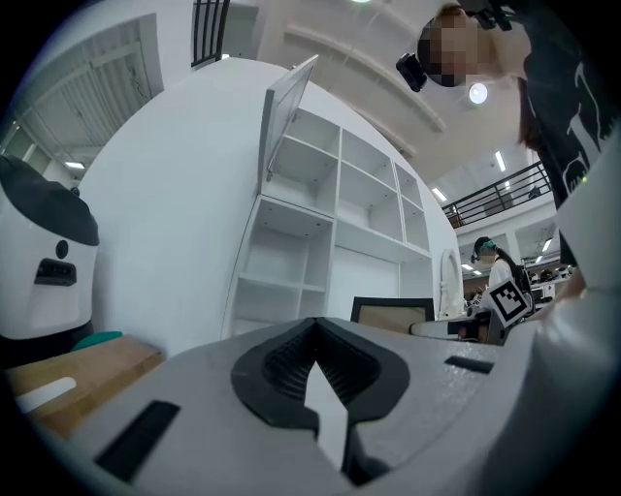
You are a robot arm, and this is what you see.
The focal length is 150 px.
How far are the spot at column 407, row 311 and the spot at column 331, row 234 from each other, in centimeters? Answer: 33.2 cm.
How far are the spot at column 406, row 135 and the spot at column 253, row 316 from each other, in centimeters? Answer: 626.7 cm.
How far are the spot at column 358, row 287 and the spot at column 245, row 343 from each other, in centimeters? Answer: 79.2 cm.
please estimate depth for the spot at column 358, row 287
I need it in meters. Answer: 0.783 m.
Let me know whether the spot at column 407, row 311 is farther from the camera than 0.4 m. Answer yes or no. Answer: No.
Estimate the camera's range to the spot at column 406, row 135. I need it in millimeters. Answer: 3745 mm.
